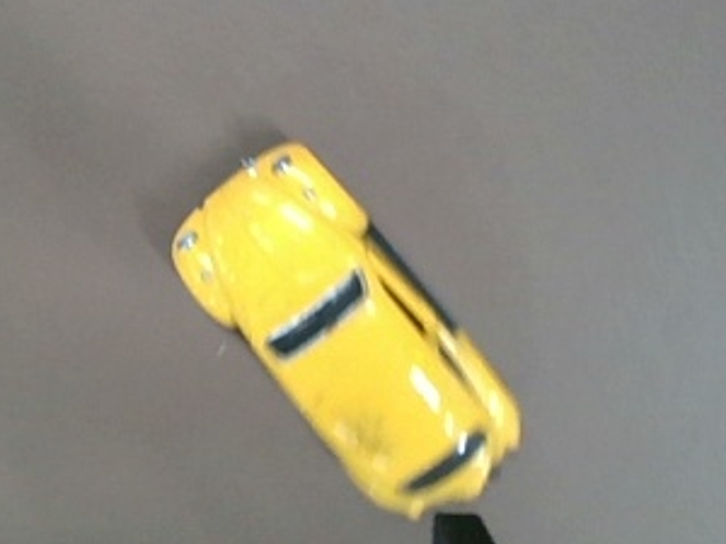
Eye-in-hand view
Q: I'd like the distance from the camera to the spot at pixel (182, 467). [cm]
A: That's 26.8 cm.
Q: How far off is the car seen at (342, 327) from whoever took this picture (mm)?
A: Its depth is about 227 mm.
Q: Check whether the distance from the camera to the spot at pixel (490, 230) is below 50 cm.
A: Yes.
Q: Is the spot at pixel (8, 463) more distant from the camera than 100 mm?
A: Yes.
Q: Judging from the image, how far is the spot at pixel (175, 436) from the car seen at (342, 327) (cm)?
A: Looks like 7.0 cm.
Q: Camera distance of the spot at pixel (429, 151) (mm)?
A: It's 253 mm away.
